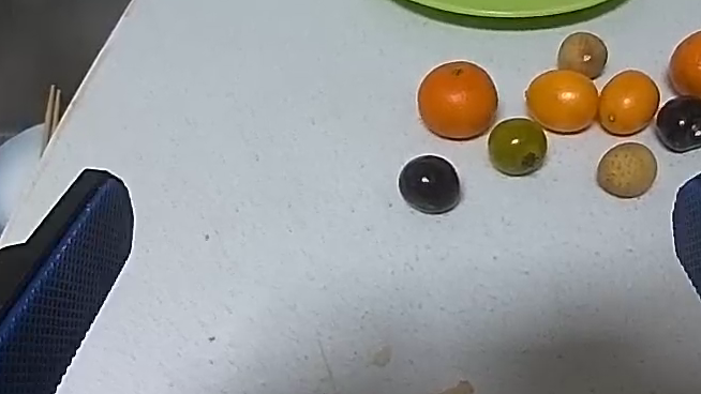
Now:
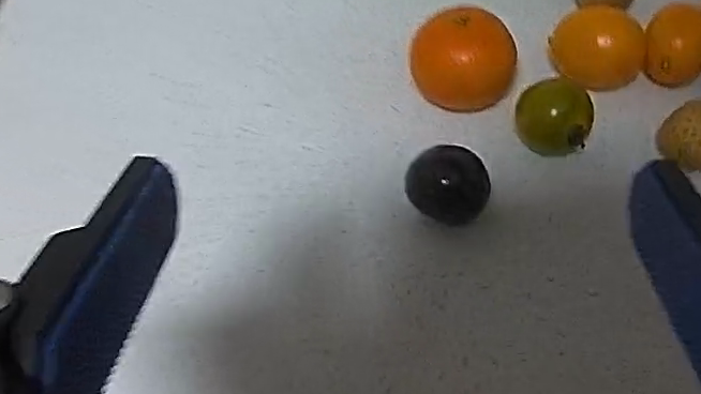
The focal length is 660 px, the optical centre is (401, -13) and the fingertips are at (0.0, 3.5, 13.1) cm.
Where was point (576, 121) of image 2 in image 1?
[529, 150]
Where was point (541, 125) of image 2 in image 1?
[505, 151]
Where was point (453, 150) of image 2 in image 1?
[434, 159]
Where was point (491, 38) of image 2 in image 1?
[477, 85]
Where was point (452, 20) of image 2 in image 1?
[450, 71]
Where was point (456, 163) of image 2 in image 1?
[435, 168]
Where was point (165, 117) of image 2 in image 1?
[230, 126]
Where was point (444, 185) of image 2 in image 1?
[423, 182]
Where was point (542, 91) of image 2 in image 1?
[509, 126]
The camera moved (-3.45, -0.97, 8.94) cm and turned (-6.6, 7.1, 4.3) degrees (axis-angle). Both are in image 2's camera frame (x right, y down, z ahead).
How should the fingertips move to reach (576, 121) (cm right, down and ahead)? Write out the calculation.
In image 1: (529, 150)
Lens distortion: small
Corrected for the turn = (529, 150) rotated by (6.6, -7.1, -4.3) degrees = (453, 63)
Parallax in x = 453 - 576 = -123 px
Pixels from centre = 453 - 401 = 52 px
Depth = (focal length * move right - pixels from centre * move ahead) / parallax = (660 * (-3.45) - 52 * 8.94) / (-123) = (-2277 - 464.88) / (-123) = -2741.88 / (-123) = 22.3 cm
Right of the camera ~ 6.1 cm
Down from the camera ~ 4.7 cm
From the fingertips = (right, down, depth) - fingertips = (6.1, 4.7, 22.3) - (0.0, 3.5, 13.1) = (6.1, 1.2, 9.2) cm
Between the fingers? no
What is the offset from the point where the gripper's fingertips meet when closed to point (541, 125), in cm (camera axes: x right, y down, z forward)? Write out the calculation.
In image 1: (505, 151)
Lens distortion: small
Corrected for the turn = (505, 151) rotated by (6.6, -7.1, -4.3) degrees = (430, 66)
Parallax in x = 430 - 541 = -111 px
Pixels from centre = 430 - 401 = 29 px
Depth = (focal length * move right - pixels from centre * move ahead) / parallax = (660 * (-3.45) - 29 * 8.94) / (-111) = (-2277 - 259.26) / (-111) = -2536.26 / (-111) = 22.8 cm
Right of the camera ~ 5.0 cm
Down from the camera ~ 5.0 cm
From the fingertips = (right, down, depth) - fingertips = (5.0, 5.0, 22.8) - (0.0, 3.5, 13.1) = (5.0, 1.5, 9.7) cm
Between the fingers? no
